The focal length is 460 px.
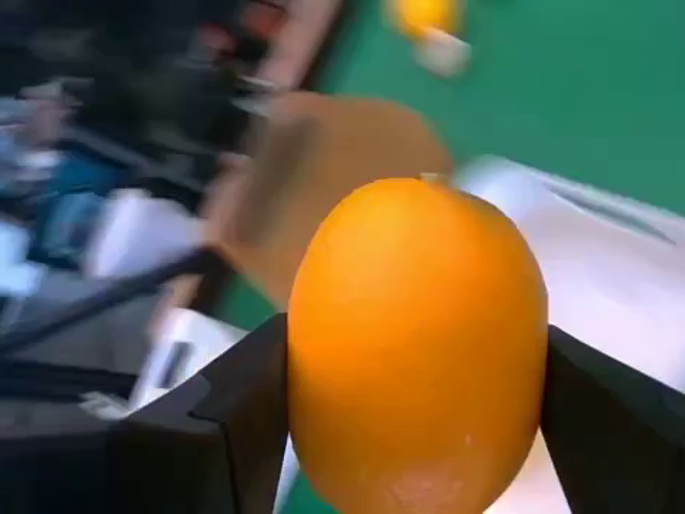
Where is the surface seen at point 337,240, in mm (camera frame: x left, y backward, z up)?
(1, -88, 3)

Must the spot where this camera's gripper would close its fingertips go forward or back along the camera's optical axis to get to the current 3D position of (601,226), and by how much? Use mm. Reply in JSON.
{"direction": "forward", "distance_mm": 115}

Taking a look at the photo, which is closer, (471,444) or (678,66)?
(471,444)

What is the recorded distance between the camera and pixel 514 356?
0.081 metres

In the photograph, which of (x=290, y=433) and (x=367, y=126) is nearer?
(x=290, y=433)

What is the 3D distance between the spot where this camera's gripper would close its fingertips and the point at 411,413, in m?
0.032

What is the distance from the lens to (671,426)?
0.059 m

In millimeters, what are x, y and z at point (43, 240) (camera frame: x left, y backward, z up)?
(1505, -2461, 83)

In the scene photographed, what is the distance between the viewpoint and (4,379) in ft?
1.735

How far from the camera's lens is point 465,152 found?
1.240 ft

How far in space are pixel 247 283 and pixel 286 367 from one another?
0.518 metres

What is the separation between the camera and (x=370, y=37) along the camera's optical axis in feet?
1.833

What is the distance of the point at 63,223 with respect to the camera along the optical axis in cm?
246.3

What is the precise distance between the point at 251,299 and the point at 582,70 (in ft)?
1.381

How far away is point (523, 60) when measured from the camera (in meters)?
0.362

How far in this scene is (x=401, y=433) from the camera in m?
0.079

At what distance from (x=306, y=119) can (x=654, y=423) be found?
0.527 m

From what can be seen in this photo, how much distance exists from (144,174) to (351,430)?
276.8cm

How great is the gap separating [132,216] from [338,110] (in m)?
1.978

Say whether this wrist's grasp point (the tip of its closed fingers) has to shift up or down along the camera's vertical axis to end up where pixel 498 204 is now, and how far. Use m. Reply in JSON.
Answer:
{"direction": "up", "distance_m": 0.048}

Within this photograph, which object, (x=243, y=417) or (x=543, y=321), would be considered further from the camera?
(x=543, y=321)

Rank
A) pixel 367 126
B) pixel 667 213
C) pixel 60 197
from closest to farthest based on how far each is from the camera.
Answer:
pixel 667 213 → pixel 367 126 → pixel 60 197

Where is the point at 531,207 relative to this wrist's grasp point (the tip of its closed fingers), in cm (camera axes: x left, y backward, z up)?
(-8.7, -14.6, 4.7)

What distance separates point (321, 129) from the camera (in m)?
0.542

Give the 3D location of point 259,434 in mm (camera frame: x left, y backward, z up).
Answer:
(13, -71, -27)

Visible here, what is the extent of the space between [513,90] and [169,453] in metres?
0.381

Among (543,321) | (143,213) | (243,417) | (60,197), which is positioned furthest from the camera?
(60,197)
